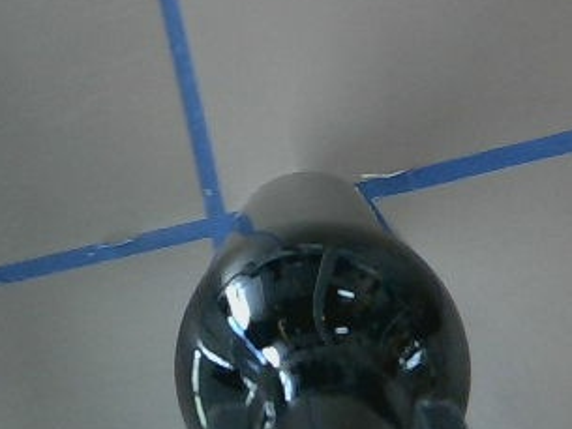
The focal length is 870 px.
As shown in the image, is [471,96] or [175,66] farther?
[175,66]

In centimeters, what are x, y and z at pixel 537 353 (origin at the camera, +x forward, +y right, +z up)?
(41.5, 11.7, -6.4)

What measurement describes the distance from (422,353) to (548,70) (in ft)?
0.766

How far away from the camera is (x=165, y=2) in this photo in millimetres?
433

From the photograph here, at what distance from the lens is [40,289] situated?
463 mm

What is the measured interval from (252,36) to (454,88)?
0.103 metres

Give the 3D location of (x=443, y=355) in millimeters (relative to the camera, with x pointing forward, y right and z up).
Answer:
(214, 38, -34)

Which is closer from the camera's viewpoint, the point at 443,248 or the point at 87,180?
the point at 443,248

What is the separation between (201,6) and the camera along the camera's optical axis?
16.91 inches

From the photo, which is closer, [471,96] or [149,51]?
[471,96]

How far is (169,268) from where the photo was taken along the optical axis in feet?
1.469

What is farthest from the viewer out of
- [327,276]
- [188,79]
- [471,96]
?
[188,79]

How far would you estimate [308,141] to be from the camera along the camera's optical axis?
42.6cm

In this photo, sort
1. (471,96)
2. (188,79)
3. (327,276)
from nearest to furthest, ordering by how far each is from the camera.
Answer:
1. (327,276)
2. (471,96)
3. (188,79)

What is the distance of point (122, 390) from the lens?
0.460 meters

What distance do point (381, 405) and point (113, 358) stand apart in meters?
0.318

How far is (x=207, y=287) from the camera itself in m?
0.222

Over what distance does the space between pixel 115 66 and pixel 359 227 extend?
0.254m

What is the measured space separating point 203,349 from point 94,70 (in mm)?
265

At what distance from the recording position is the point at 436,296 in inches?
8.59

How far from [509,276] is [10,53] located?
279 mm

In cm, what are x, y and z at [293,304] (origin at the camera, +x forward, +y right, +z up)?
(20.6, 0.2, -2.1)

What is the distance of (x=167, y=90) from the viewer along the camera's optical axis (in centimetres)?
43.8
